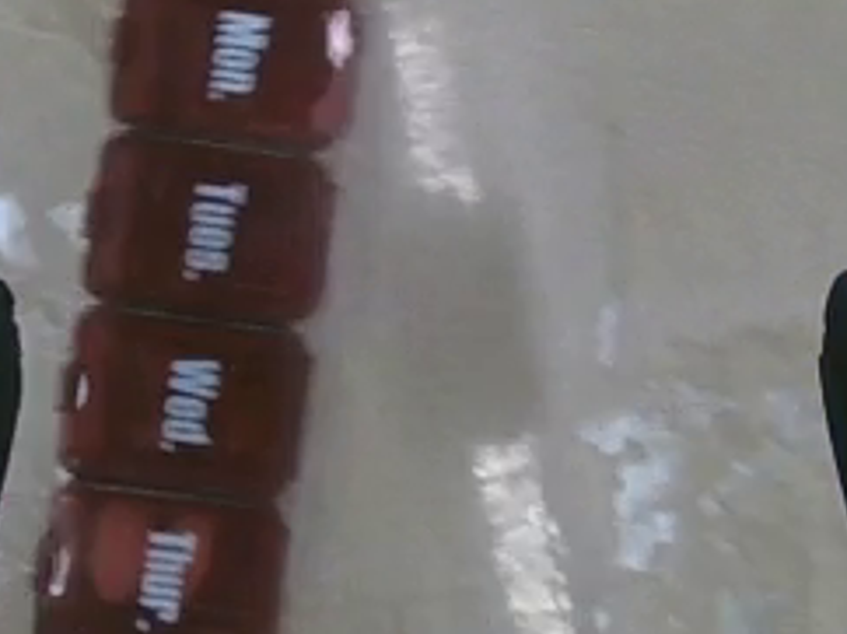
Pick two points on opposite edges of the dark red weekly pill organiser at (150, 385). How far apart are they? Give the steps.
True size ≈ 3.9 cm
Opposite edges: (65, 373), (304, 407)
Size in pixels = √((304 − 65)² + (407 − 373)²) = 241 px
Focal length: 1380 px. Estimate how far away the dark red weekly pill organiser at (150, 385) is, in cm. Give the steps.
Distance = focal length × true size / size in pixels = 1380 × 3.9 / 241 = 22.3 cm
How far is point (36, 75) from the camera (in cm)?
24.4
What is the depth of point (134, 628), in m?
0.222
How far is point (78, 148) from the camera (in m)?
0.244
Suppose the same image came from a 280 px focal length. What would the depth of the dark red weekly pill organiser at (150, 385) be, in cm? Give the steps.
Distance = focal length × true size / size in pixels = 280 × 3.9 / 241 = 4.5 cm
